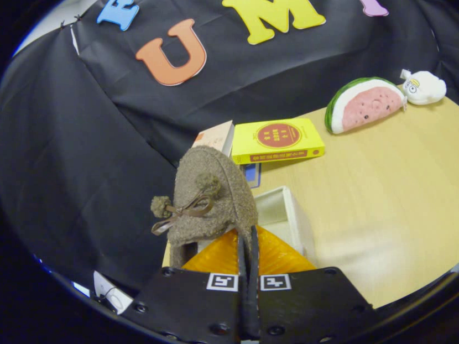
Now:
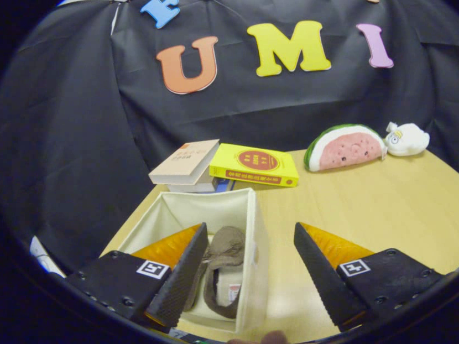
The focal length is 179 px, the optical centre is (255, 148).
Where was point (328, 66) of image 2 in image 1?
[322, 20]
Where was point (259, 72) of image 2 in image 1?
[251, 41]
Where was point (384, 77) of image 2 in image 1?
[383, 24]
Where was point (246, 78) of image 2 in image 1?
[239, 50]
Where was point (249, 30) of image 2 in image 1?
[225, 3]
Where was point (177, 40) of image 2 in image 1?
[150, 34]
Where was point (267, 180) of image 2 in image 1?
[294, 155]
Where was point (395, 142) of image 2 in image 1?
[413, 91]
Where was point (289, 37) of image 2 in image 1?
[271, 0]
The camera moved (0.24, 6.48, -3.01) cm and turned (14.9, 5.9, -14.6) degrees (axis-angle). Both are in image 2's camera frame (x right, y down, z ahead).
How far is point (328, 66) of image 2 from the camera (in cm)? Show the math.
Match in image 1: (322, 20)
Lens distortion: too large to triangulate
Depth by eye ≈ 71.0 cm
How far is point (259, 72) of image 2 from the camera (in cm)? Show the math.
Match in image 1: (251, 41)
Lens distortion: too large to triangulate
Depth by eye ≈ 74.6 cm
